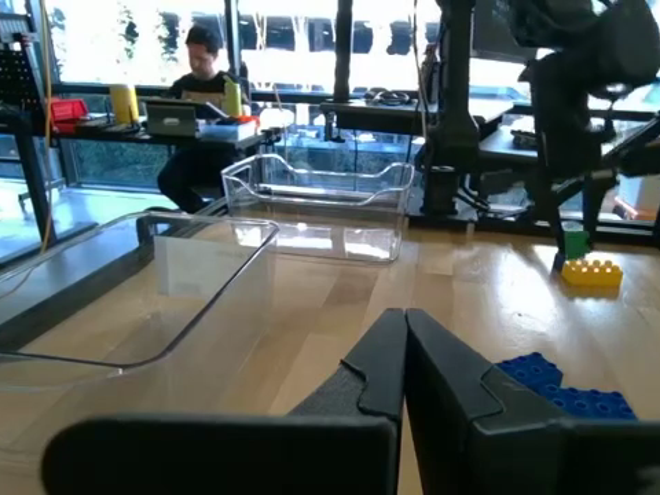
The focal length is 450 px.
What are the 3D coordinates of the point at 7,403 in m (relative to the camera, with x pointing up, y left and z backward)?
(-0.121, 0.249, -0.360)

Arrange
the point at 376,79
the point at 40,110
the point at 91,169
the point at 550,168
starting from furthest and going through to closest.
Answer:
the point at 91,169 > the point at 376,79 > the point at 40,110 > the point at 550,168

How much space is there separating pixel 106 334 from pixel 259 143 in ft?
6.68

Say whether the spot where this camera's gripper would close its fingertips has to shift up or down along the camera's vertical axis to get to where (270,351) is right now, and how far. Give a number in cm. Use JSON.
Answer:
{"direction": "down", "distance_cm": 7.8}

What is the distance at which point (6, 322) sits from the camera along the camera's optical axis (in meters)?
0.42

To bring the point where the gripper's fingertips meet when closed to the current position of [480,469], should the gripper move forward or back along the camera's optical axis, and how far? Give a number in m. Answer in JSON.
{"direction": "back", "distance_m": 0.056}

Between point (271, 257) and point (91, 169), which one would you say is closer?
point (271, 257)

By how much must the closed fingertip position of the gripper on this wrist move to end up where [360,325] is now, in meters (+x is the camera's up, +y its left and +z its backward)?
(-0.061, -0.015, -0.357)

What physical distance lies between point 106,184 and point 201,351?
408.9 cm

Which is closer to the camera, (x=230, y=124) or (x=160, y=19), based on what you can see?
(x=230, y=124)

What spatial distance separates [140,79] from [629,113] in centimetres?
372.4

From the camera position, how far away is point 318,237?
26.00 inches

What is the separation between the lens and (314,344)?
43.4 centimetres

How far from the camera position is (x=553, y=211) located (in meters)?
0.49

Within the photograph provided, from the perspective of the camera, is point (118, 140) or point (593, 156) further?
point (118, 140)

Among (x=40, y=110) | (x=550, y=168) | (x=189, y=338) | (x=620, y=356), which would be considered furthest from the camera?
(x=40, y=110)

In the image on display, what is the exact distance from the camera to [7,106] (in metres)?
2.10

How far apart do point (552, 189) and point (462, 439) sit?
19.43 inches

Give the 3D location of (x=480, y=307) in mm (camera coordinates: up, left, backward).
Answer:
(-69, -174, -501)

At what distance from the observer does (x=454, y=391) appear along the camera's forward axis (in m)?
0.06

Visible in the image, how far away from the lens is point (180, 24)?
3414 mm

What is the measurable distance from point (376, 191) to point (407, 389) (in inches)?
29.36

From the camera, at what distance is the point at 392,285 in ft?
1.80

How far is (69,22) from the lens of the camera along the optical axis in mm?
3560

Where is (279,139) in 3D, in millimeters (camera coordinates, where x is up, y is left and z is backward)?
(615, 281, -2571)

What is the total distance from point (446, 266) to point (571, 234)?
16.7 cm

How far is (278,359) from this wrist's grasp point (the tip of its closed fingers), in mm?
321
